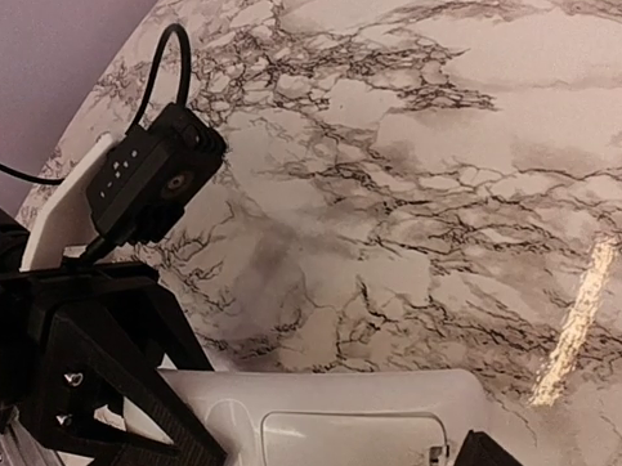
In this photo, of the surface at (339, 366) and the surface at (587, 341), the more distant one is the surface at (339, 366).
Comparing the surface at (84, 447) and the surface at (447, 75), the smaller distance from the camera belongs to the surface at (84, 447).
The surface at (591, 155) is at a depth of 20.8 cm.
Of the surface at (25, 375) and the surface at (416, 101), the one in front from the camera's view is the surface at (25, 375).
